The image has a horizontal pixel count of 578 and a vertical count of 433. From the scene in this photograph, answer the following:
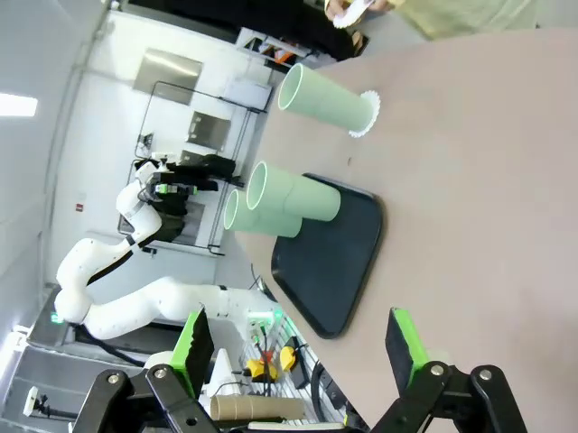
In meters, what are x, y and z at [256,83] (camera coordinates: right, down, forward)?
(-0.465, -1.916, 4.055)

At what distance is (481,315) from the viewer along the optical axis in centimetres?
30.9

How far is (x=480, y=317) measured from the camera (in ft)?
1.020

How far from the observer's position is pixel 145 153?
3.833 metres

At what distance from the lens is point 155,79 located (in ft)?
11.931

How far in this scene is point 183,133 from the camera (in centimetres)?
397.0

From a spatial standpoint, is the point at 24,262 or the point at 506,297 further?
the point at 24,262

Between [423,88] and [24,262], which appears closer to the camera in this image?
[423,88]

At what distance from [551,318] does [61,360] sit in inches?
158.92

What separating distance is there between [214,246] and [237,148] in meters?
1.404

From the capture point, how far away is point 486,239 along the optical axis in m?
0.325

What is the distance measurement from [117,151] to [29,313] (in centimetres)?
237.8

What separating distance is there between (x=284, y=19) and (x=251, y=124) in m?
2.386

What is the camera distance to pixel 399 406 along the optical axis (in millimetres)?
80

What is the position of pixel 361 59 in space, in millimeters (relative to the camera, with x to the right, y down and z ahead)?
(153, -364, 632)

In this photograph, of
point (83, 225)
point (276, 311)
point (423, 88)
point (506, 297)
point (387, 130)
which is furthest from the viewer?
point (83, 225)

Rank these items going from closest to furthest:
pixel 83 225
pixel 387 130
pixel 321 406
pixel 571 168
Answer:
1. pixel 571 168
2. pixel 387 130
3. pixel 321 406
4. pixel 83 225

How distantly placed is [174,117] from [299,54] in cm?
188.0

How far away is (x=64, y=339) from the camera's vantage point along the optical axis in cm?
313.5

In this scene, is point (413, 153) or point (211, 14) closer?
point (413, 153)

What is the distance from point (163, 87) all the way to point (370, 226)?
406.4 centimetres

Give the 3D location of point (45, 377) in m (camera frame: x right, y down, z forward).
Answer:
(-2.573, 1.579, 2.460)

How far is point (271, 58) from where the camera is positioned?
3.222 metres
